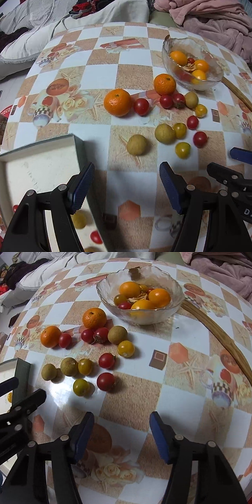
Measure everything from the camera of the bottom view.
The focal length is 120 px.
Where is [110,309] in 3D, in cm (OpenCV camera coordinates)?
(-2.0, -9.2, 14.0)

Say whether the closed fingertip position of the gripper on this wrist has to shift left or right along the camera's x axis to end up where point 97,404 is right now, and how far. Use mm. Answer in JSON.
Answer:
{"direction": "left", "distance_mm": 33}

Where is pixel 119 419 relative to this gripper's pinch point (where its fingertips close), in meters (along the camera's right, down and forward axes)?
(-0.004, 0.008, 0.015)

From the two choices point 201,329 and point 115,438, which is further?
point 201,329

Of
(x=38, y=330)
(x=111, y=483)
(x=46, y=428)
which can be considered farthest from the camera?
(x=38, y=330)

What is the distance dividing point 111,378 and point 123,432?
6.8cm

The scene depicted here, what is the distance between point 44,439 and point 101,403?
0.12 meters

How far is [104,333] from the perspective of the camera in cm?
15.1

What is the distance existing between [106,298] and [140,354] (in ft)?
0.35

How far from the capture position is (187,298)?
17.6 cm

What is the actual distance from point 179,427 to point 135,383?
0.265ft

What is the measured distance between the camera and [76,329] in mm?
181

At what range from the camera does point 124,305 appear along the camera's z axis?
0.15 metres

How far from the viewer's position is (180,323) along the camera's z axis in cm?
16.3

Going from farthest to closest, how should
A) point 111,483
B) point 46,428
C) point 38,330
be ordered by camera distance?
1. point 38,330
2. point 46,428
3. point 111,483

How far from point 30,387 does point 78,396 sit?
0.359ft

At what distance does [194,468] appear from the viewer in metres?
0.11

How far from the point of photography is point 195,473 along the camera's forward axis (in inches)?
4.36

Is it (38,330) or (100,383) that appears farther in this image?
(38,330)

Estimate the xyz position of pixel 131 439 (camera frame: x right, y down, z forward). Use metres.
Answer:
(0.007, 0.077, 0.135)

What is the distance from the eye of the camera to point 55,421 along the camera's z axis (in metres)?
0.15

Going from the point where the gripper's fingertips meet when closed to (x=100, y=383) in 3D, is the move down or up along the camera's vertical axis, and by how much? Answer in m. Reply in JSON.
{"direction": "up", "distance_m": 0.037}

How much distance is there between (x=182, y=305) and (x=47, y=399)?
0.28 meters

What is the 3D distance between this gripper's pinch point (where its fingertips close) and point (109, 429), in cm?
3.1

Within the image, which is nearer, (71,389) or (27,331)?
(71,389)

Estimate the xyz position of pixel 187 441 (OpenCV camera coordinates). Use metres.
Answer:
(0.044, 0.045, 0.068)

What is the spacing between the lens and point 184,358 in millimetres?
151
